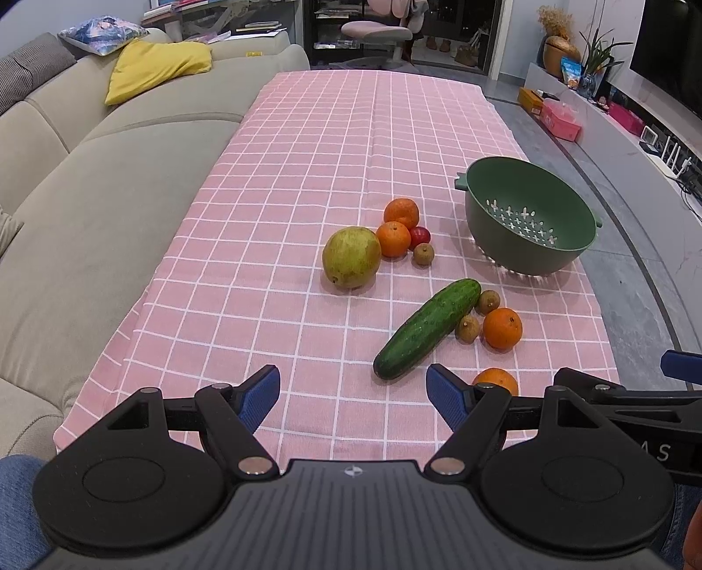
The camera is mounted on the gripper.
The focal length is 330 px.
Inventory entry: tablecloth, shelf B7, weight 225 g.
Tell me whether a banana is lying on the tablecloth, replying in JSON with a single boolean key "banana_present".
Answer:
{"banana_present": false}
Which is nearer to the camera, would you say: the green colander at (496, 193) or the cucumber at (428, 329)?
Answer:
the cucumber
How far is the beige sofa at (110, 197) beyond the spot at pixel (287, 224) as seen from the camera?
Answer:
7.0 cm
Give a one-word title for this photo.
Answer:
Produce
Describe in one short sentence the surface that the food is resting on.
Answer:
The food rests on a pink cloth with a white grid pattern.
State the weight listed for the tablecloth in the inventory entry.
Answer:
225 g
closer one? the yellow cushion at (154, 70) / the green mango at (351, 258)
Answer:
the green mango
